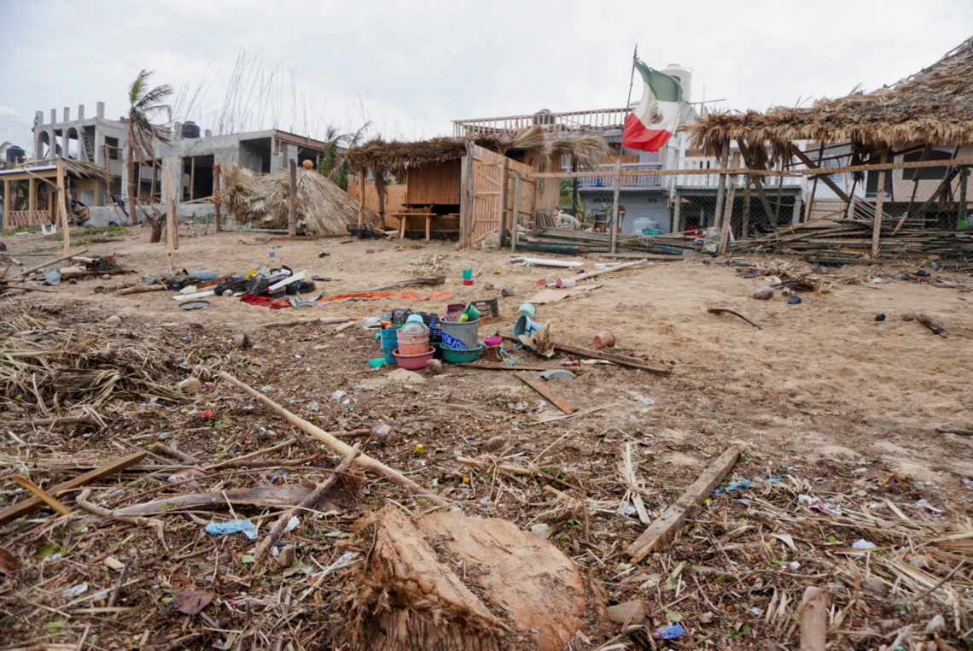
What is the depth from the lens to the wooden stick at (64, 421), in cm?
301.2
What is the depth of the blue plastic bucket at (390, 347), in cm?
483.6
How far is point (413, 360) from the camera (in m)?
4.516
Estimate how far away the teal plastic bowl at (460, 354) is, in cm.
472.3
